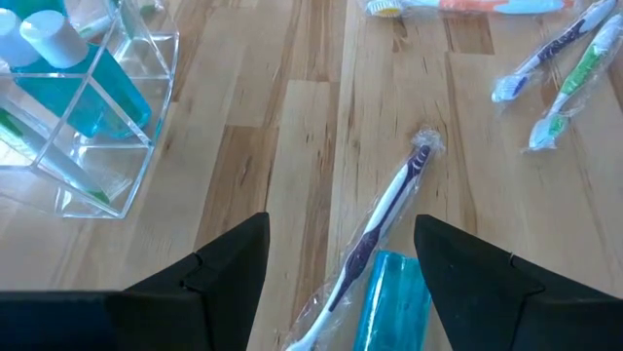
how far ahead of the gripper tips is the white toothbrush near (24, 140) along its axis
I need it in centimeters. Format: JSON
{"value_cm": 7.8}
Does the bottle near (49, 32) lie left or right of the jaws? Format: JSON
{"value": "left"}
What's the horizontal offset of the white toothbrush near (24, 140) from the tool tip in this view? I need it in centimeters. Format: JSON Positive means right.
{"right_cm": -17.6}
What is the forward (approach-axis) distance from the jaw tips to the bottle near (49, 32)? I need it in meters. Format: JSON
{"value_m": 0.081}
